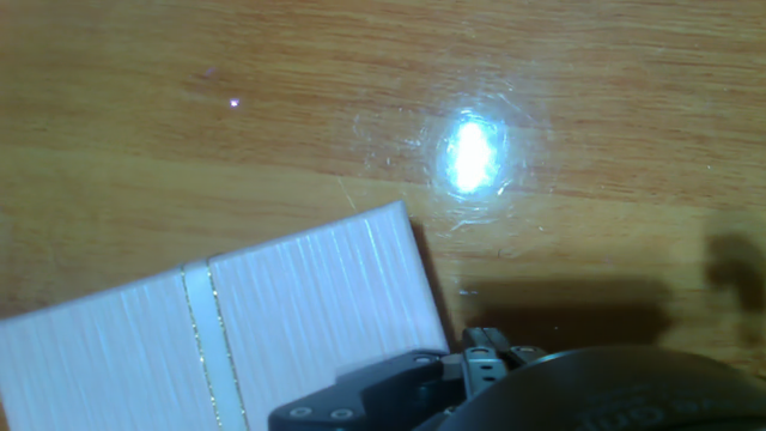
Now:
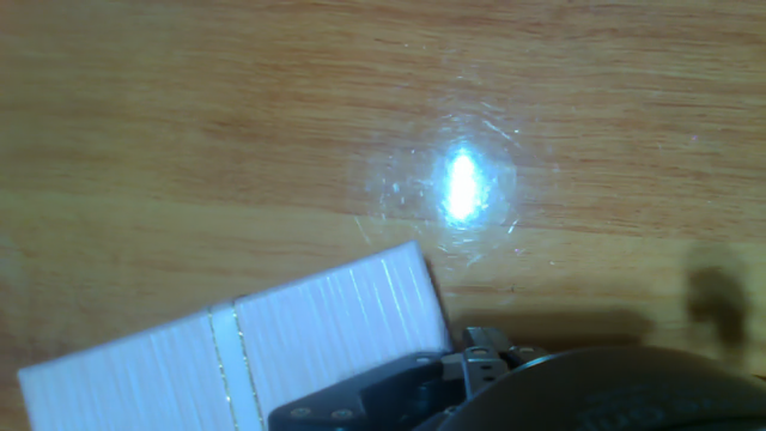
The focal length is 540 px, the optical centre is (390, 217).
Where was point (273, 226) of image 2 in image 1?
[254, 186]
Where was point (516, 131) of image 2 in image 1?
[510, 89]
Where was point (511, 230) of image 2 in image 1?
[500, 193]
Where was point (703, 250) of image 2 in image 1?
[700, 218]
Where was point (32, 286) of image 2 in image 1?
[12, 242]
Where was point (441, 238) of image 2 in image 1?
[427, 201]
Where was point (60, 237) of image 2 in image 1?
[38, 193]
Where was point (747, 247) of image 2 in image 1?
[747, 215]
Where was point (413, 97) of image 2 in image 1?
[402, 51]
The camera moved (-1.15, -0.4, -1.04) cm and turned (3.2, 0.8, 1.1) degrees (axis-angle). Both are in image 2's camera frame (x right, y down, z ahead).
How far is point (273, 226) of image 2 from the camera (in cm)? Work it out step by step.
Same point in image 1: (254, 186)
Lens distortion: small
Without the rotation = (254, 186) rotated by (-3.2, -0.8, -1.1) degrees = (246, 219)
Parallax in x = 246 - 273 = -27 px
Pixels from centre = 246 - 390 = -144 px
Depth = (focal length * move right - pixels from centre * move ahead) / parallax = (540 * (-1.15) - (-144) * (-1.04)) / (-27) = (-621 - 149.76) / (-27) = -770.76 / (-27) = 28.5 cm
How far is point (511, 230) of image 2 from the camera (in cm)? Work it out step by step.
Same point in image 1: (500, 193)
Lens distortion: small
Without the rotation = (500, 193) rotated by (-3.2, -0.8, -1.1) degrees = (492, 221)
Parallax in x = 492 - 511 = -19 px
Pixels from centre = 492 - 390 = 102 px
Depth = (focal length * move right - pixels from centre * move ahead) / parallax = (540 * (-1.15) - 102 * (-1.04)) / (-19) = (-621 - (-106.08)) / (-19) = -514.92 / (-19) = 27.1 cm
